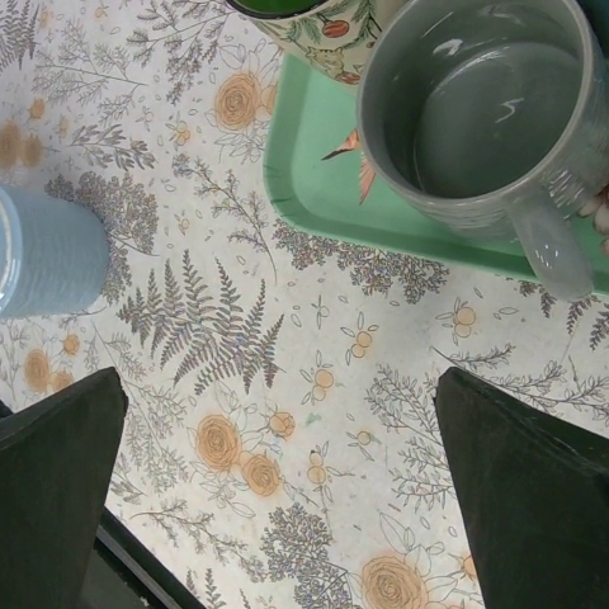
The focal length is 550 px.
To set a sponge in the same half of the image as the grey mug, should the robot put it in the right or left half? right
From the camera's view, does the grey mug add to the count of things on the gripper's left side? no
